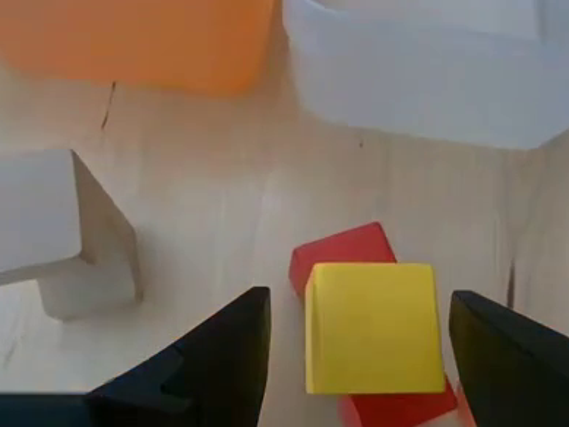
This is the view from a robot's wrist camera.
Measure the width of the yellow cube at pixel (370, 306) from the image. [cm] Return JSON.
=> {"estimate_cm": 3.0}
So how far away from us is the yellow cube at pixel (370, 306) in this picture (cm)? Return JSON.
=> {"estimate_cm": 10.7}
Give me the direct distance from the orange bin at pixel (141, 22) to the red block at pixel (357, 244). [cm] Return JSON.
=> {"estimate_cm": 9.9}
